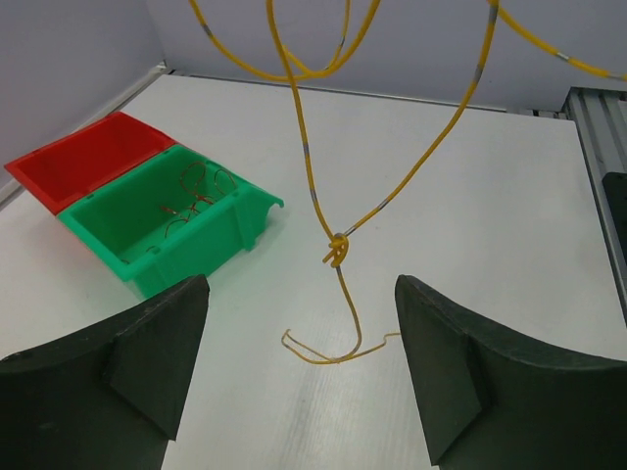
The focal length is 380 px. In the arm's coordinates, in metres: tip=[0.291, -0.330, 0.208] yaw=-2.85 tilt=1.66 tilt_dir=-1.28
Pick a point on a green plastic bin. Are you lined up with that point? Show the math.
Green plastic bin: at (122, 220)
Where the gripper would land if lowered straight down: (324, 440)
Error right in the picture ≈ -0.204 m
Error up in the picture ≈ 0.200 m
Picture right, in the arm's axes = (cos(yaw), sin(yaw)) = (cos(-2.85), sin(-2.85)) = (-0.958, -0.287)
Picture up, in the arm's axes = (-sin(yaw), cos(yaw)) = (0.287, -0.958)
Move = error right * picture right + error up * picture up = -0.204 * (-0.958, -0.287) + 0.200 * (0.287, -0.958) = (0.253, -0.133) m
Goal = tip + move = (0.291, -0.330) + (0.253, -0.133) = (0.544, -0.463) m
Distance to move = sqrt(0.253^2 + (-0.133)^2) = 0.286 m
Lined up (within 0.02 m)? 0.286 >= 0.02, so no
